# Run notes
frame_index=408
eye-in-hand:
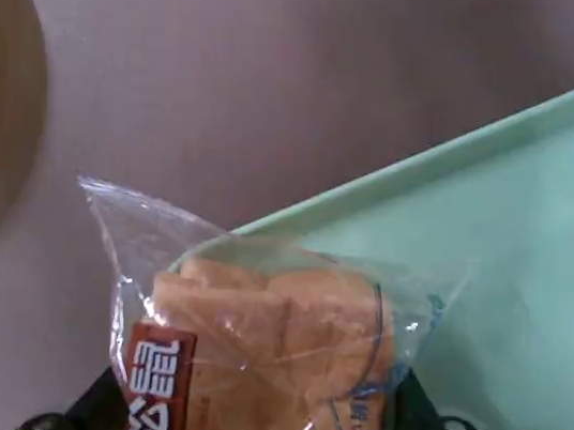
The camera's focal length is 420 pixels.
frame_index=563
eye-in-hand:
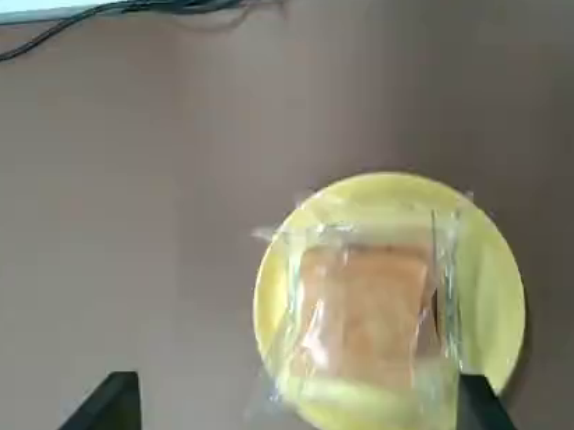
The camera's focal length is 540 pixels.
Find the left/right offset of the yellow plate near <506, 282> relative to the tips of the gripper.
right 126 millimetres
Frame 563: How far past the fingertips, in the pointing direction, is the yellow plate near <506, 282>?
roughly 218 millimetres
